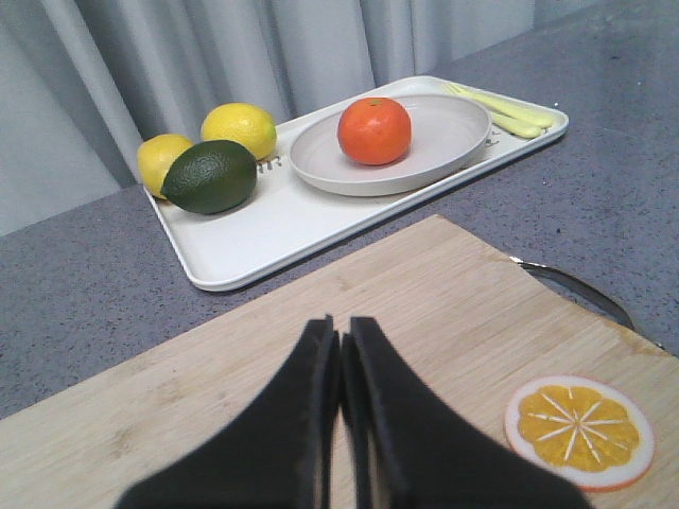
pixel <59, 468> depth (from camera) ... 26 centimetres
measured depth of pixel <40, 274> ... 47 centimetres
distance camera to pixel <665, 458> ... 21 centimetres
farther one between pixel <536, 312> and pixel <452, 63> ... Pixel <452, 63>
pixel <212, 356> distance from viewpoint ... 31 centimetres
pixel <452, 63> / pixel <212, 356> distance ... 59 centimetres
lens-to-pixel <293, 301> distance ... 34 centimetres
